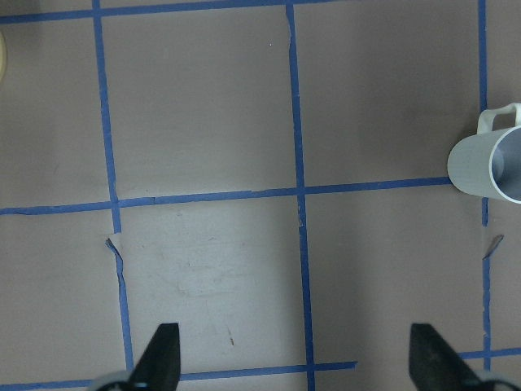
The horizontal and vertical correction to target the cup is 223 millimeters right and 66 millimeters up.
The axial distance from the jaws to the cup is 248 millimeters.
